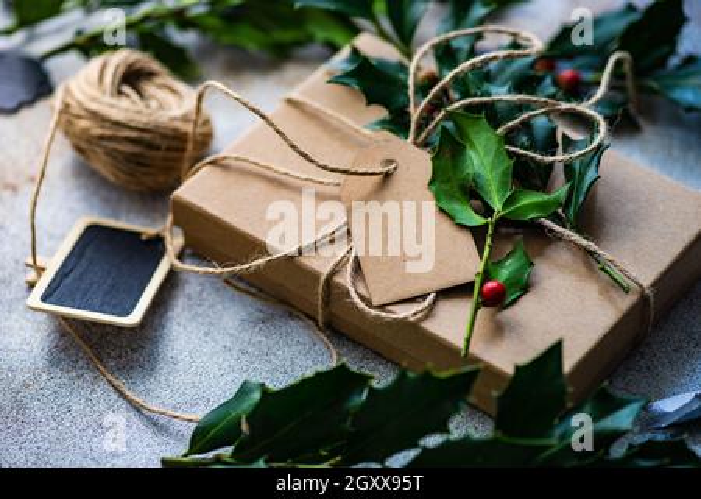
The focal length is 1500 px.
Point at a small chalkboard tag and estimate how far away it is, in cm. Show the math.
Position in the image: (103, 275)
Edge pixels: (28, 298), (164, 254)
Apparent span = √((164 − 28)² + (298 − 254)²) = 143 px
Actual span ≈ 5.3 cm
Depth = focal length × actual span ÷ apparent span = 1500 × 5.3 ÷ 143 = 55.6 cm
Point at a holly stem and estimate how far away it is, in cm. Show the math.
Position in the image: (479, 284)
Edge pixels: (463, 356), (494, 214)
Apparent span = √((494 − 463)² + (356 − 214)²) = 145 px
Actual span ≈ 4.9 cm
Depth = focal length × actual span ÷ apparent span = 1500 × 4.9 ÷ 145 = 50.7 cm
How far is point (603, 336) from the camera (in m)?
0.509
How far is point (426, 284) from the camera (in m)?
0.518
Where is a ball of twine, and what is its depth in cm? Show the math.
Position in the image: (131, 120)
Edge pixels: (75, 75), (184, 162)
Apparent span = √((184 − 75)² + (162 − 75)²) = 139 px
Actual span ≈ 5.4 cm
Depth = focal length × actual span ÷ apparent span = 1500 × 5.4 ÷ 139 = 58.3 cm
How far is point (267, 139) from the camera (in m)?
0.567
